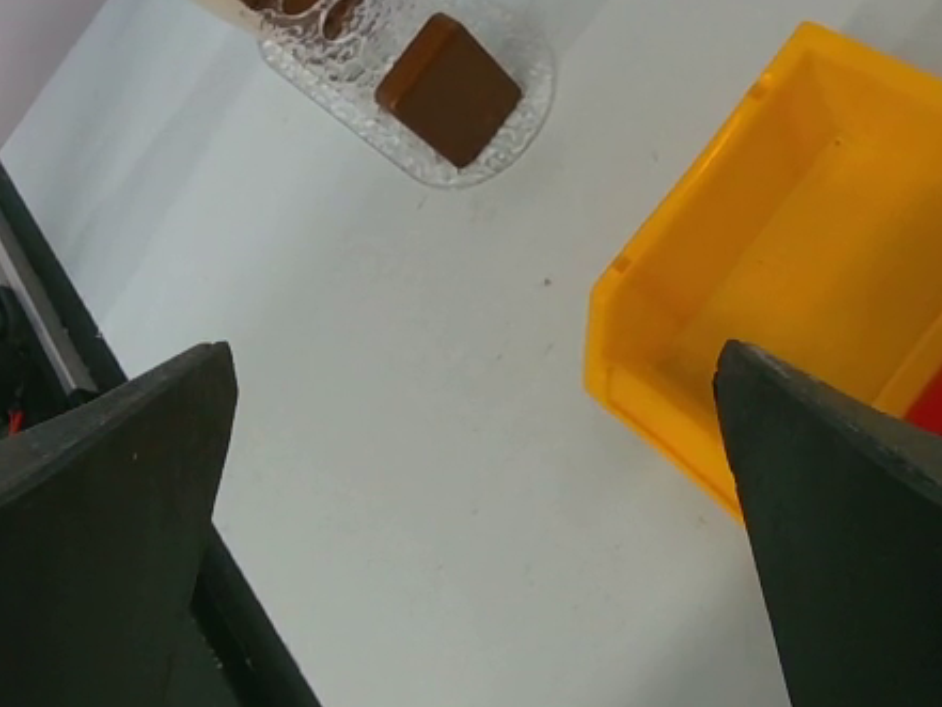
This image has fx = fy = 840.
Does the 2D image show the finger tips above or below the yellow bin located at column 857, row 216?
Below
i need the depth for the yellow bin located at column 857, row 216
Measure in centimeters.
Around 37.5 centimeters
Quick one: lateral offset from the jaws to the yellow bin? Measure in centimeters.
Right: 17.2 centimeters
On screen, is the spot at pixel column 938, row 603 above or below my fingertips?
Below
